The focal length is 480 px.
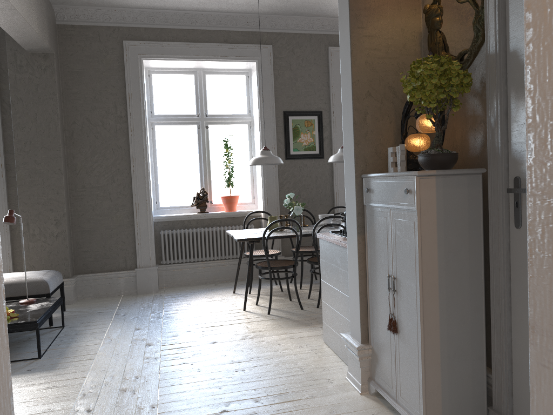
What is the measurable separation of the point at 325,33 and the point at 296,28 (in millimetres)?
392

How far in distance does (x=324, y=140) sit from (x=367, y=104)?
3.48 meters

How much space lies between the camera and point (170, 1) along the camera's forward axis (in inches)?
208

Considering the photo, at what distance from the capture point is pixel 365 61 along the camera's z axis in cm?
276

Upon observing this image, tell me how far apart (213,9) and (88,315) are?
12.0 feet

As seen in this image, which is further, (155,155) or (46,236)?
(155,155)

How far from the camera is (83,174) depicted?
552 centimetres

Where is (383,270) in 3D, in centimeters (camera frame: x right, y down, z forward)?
(47, 34, 258)

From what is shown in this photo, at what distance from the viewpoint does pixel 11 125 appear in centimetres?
531

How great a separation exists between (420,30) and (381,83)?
0.41m

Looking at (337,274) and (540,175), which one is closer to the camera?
(540,175)

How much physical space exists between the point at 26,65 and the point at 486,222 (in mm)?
5013

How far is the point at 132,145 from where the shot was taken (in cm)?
562

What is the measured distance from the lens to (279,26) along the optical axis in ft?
19.7

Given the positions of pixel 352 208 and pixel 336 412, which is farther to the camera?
pixel 352 208

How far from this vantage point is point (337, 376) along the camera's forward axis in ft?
10.1

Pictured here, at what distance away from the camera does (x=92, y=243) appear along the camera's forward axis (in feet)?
18.3

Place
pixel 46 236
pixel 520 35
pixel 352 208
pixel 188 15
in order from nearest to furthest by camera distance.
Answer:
pixel 520 35, pixel 352 208, pixel 46 236, pixel 188 15

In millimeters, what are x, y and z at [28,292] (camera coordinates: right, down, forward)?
(-2485, 788, 4431)

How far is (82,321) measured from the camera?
4.64 meters

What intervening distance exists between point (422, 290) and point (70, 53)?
5.00 m

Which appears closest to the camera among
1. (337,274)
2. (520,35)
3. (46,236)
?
(520,35)

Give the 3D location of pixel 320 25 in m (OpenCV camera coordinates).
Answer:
(0.30, -2.33, 6.14)
